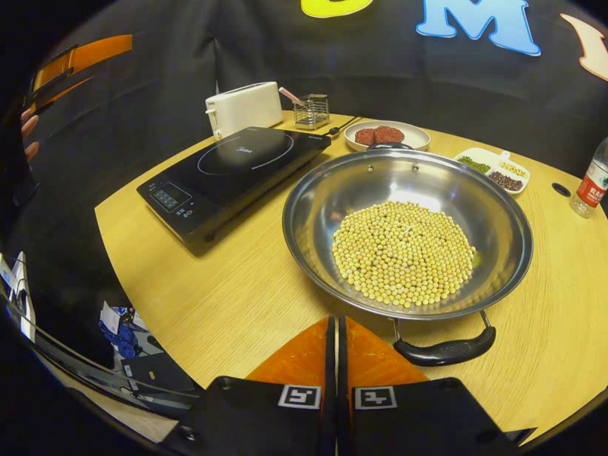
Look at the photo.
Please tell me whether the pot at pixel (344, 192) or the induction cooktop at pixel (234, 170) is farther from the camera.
My answer is the induction cooktop.
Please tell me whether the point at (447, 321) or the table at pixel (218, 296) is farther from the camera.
My answer is the table at pixel (218, 296).
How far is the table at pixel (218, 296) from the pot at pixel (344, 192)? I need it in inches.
Around 8.7 in, point to point.
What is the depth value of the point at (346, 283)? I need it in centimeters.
Close to 24.2 cm.
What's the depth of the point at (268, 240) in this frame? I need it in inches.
Depth: 12.4 in.
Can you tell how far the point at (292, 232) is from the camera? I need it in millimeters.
Somewhere near 226 mm.
